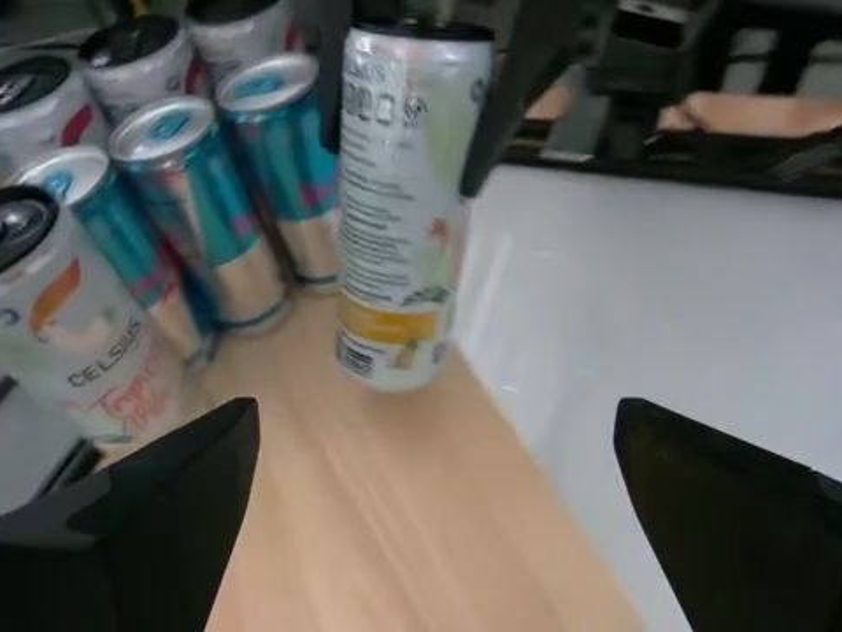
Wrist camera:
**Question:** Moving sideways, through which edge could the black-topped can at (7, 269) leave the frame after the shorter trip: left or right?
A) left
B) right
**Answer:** A

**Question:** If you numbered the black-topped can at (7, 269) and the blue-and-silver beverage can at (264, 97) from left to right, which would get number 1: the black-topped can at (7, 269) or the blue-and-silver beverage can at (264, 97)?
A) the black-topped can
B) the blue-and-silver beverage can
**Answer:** A

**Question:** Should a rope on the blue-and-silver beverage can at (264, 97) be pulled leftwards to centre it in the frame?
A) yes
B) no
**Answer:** B

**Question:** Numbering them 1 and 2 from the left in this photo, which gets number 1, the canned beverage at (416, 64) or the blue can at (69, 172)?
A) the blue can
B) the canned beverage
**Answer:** A

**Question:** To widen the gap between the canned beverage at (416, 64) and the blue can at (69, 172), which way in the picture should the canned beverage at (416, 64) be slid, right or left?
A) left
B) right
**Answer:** B

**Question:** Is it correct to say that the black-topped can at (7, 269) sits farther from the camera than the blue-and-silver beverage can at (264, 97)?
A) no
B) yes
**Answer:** A

